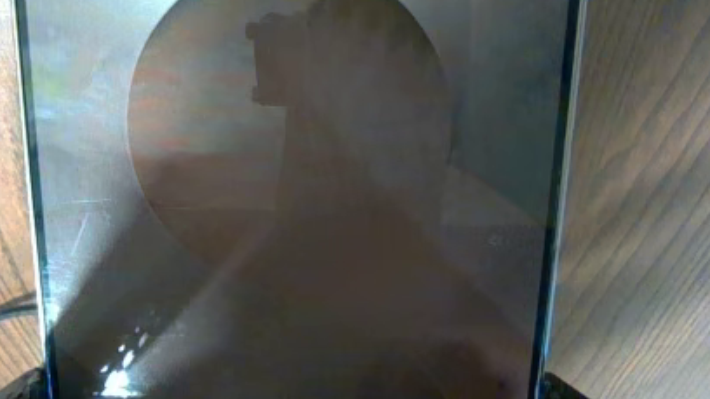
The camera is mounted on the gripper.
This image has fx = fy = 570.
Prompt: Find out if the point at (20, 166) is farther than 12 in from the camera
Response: No

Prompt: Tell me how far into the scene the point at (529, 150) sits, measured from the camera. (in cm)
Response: Approximately 8.1 cm

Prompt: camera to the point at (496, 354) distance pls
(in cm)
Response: Approximately 8.7 cm

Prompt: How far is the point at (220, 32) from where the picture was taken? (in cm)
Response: Approximately 7.4 cm

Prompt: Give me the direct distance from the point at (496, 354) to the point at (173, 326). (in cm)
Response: Approximately 4.9 cm

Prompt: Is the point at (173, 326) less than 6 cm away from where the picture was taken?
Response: No

